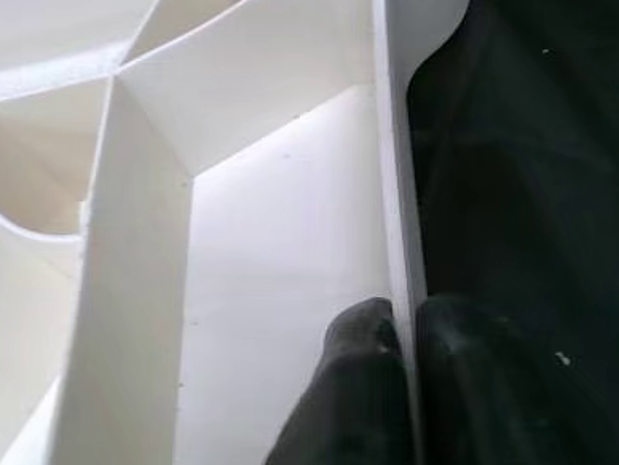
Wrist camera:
Q: Determine whether the spot at pixel (x=182, y=138) is positioned at a distance of less than 30cm from the camera. Write 1 for yes and 0 for no.
A: 1
Q: Estimate how far from the lens the spot at pixel (x=177, y=366) is. (in cm)
A: 13.9cm
Q: What distance is the spot at pixel (x=342, y=198) from the camera at in cm?
A: 14.7cm
Q: The spot at pixel (x=177, y=366) and the spot at pixel (x=185, y=403): distance in cm?
A: 0.8cm
Q: How long would a straight line from the spot at pixel (x=380, y=358) to the spot at pixel (x=19, y=421) be in cm?
A: 10.4cm
Q: Quick one: depth of the spot at pixel (x=185, y=403) in cm?
A: 13.8cm
Q: Measured from the camera, is the spot at pixel (x=441, y=91) farther than the spot at pixel (x=380, y=358)? Write 1 for yes and 0 for no.
A: 1
